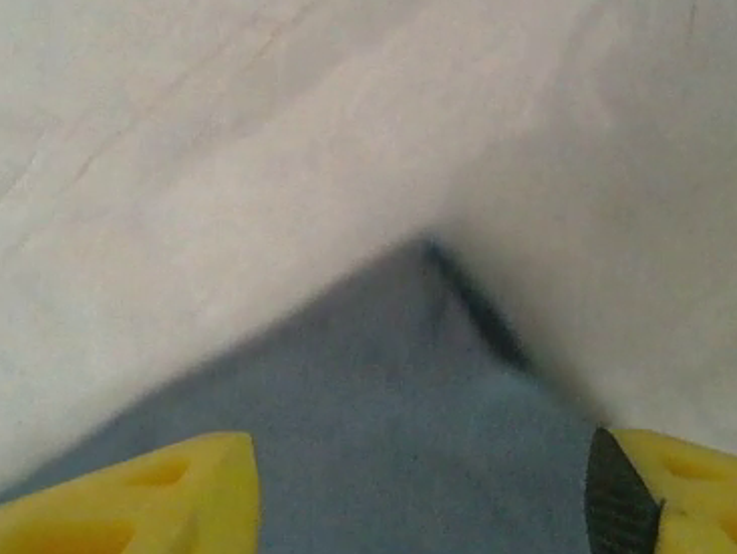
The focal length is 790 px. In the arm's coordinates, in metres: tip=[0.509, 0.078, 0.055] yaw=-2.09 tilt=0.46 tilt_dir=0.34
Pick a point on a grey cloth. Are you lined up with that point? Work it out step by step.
Grey cloth: at (421, 468)
Where the gripper would land: (500, 357)
Error right in the image ≈ -0.014 m
Error up in the image ≈ -0.022 m
Image right, in the arm's axes = (cos(yaw), sin(yaw)) = (cos(-2.09), sin(-2.09)) = (-0.496, -0.868)
Image up, in the arm's axes = (-sin(yaw), cos(yaw)) = (0.868, -0.496)
Move = error right * image right + error up * image up = -0.014 * (-0.496, -0.868) + (-0.022) * (0.868, -0.496) = (-0.012, 0.023) m
Target = tip + move = (0.509, 0.078) + (-0.012, 0.023) = (0.497, 0.101) m
Length of the move = sqrt((-0.012)^2 + 0.023^2) = 0.026 m
Lined up (within 0.02 m)? 0.026 >= 0.02, so no
